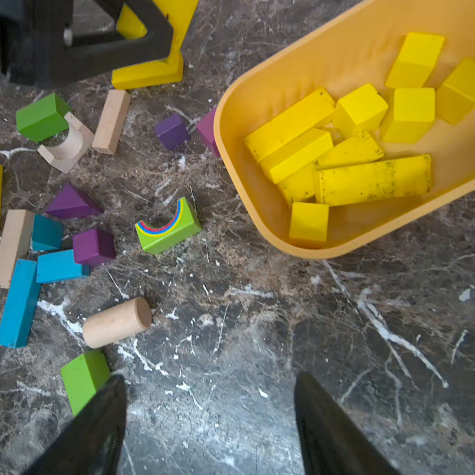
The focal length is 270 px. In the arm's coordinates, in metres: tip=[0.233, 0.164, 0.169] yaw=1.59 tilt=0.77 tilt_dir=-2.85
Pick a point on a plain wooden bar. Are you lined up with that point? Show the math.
Plain wooden bar: at (12, 246)
Spot straight below the gripper: (255, 343)
Offset right in the image: about -0.282 m
Offset up in the image: about 0.095 m
Image right, in the arm's axes = (cos(yaw), sin(yaw)) = (cos(1.59), sin(1.59)) = (-0.019, 1.000)
Image up, in the arm's axes = (-sin(yaw), cos(yaw)) = (-1.000, -0.019)
Move = offset right * image right + offset up * image up = -0.282 * (-0.019, 1.000) + 0.095 * (-1.000, -0.019) = (-0.090, -0.284) m
Target = tip + move = (0.233, 0.164) + (-0.090, -0.284) = (0.143, -0.120) m
Length of the move = sqrt((-0.090)^2 + (-0.284)^2) = 0.298 m
Lined up (within 0.02 m)? 0.298 >= 0.02, so no
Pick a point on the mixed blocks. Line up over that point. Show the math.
Mixed blocks: at (59, 266)
Spot straight below the gripper: (255, 343)
Offset right in the image: about -0.211 m
Offset up in the image: about 0.071 m
Image right, in the arm's axes = (cos(yaw), sin(yaw)) = (cos(1.59), sin(1.59)) = (-0.019, 1.000)
Image up, in the arm's axes = (-sin(yaw), cos(yaw)) = (-1.000, -0.019)
Move = offset right * image right + offset up * image up = -0.211 * (-0.019, 1.000) + 0.071 * (-1.000, -0.019) = (-0.067, -0.212) m
Target = tip + move = (0.233, 0.164) + (-0.067, -0.212) = (0.166, -0.048) m
Length of the move = sqrt((-0.067)^2 + (-0.212)^2) = 0.222 m
Lined up to begin with (within 0.02 m)? 0.222 >= 0.02, so no
